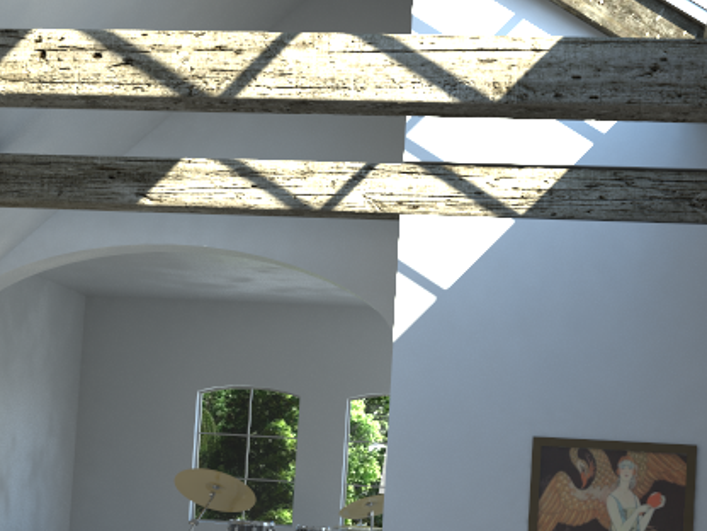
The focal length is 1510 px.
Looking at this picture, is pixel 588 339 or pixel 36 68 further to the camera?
pixel 588 339

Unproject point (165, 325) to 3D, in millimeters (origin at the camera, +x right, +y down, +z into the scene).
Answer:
(-1724, 559, 13874)

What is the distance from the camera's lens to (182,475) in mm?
10986

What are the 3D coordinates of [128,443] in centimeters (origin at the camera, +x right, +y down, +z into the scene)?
(-206, 163, 1375)

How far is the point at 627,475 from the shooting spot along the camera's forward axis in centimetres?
675

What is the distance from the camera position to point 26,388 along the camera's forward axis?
12.6 meters

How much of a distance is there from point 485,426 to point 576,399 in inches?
17.2

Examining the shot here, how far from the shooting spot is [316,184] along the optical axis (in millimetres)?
7199

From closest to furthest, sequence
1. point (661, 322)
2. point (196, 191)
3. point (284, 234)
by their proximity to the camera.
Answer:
point (661, 322) → point (196, 191) → point (284, 234)

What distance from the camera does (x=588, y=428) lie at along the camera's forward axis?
22.3 feet

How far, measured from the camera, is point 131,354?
13.9m

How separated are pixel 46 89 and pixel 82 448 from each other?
8.88m

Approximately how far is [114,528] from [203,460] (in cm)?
102

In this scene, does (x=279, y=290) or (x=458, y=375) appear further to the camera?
(x=279, y=290)

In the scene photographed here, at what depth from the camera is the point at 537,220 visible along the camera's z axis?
6996 mm

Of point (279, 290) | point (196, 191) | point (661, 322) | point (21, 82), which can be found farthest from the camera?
point (279, 290)

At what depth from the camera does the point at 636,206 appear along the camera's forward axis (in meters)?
6.95

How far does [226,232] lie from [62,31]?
10.6 feet

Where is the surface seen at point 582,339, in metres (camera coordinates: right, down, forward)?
(1.05, 0.34, 6.88)

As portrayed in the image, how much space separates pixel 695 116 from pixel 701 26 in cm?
197

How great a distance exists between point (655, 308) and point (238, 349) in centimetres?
731

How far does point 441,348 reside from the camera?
274 inches

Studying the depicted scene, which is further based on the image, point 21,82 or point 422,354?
point 422,354
